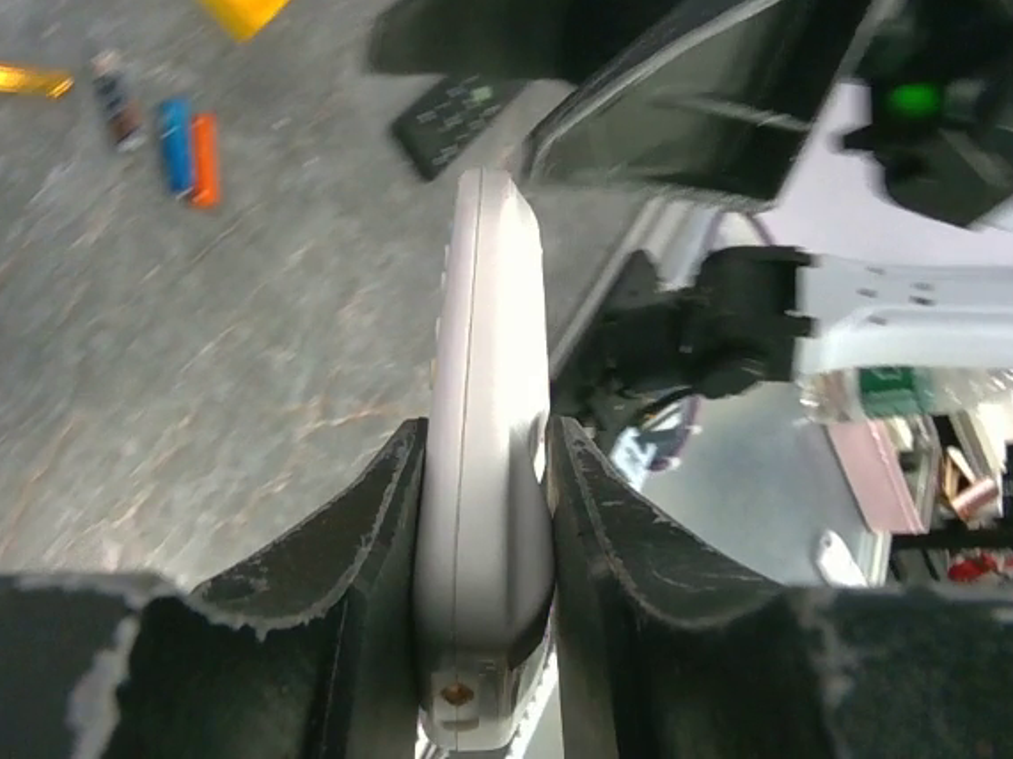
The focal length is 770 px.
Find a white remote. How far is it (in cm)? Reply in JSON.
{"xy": [483, 563], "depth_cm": 10.7}
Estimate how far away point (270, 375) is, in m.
0.364
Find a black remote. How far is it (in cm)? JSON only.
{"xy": [462, 103], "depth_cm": 48.1}
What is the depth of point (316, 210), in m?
0.400
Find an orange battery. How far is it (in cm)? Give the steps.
Pixel: (206, 148)
Edges: (204, 114), (204, 208)
Size in pixels = 208 − 114 = 94 px
Physical size ≈ 4.4 cm
Distance = focal length × physical size ÷ size in pixels = 770 × 4.4 ÷ 94 = 36.0 cm
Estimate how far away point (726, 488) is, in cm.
67.5
